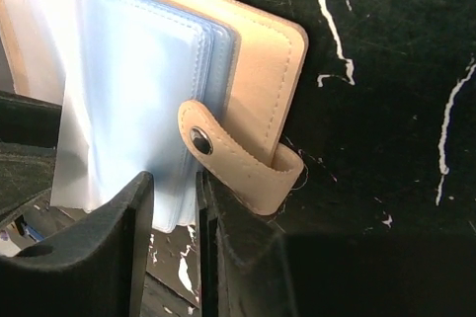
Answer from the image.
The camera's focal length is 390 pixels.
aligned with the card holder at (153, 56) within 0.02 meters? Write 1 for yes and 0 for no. 0
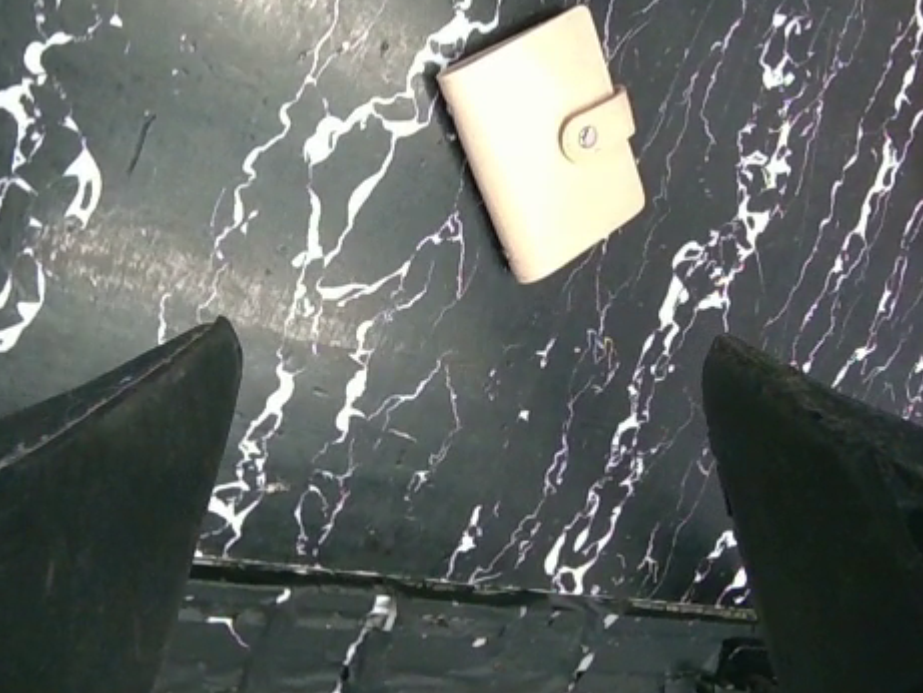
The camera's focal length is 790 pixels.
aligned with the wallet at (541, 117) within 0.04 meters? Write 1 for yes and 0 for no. 0
